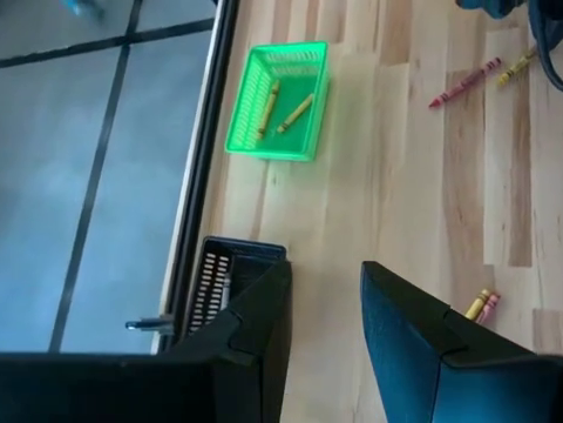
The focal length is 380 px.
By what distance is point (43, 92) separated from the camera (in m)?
2.332

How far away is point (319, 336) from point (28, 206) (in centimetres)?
221.1

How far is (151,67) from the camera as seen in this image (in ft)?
6.524

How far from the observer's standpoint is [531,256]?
369 millimetres

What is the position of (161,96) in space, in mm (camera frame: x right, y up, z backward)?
(-593, 566, -1898)

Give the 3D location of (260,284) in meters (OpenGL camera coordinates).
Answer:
(-0.005, -0.017, -0.086)

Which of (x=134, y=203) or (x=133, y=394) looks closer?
(x=133, y=394)

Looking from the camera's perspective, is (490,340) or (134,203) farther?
(134,203)

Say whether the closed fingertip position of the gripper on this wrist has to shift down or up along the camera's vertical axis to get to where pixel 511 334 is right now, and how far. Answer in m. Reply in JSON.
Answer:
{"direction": "down", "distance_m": 0.100}

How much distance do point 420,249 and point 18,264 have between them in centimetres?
224.0

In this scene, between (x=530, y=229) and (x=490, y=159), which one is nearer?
(x=530, y=229)

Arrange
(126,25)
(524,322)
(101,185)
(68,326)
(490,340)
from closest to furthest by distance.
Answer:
(490,340), (524,322), (68,326), (101,185), (126,25)

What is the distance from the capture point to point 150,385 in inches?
1.34

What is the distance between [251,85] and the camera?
1.694 feet

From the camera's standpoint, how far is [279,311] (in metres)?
0.073

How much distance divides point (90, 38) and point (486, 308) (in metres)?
2.581

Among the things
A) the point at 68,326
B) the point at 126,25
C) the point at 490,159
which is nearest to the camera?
the point at 490,159

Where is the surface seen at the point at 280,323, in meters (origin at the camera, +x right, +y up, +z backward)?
(0.000, -0.022, -0.073)

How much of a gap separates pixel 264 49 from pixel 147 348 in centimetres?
140.8

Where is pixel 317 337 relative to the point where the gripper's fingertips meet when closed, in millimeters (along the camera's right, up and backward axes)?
(27, -126, -329)

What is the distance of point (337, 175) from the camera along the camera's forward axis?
1.568 ft

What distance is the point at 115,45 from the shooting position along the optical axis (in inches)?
85.23

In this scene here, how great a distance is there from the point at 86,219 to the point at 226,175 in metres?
1.621

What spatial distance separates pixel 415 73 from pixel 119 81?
1.980 m

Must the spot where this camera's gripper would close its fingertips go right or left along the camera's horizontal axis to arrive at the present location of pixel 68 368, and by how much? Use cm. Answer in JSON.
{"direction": "left", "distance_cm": 3.3}

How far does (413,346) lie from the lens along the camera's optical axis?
6.8cm

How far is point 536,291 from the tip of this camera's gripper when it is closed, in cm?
35.0
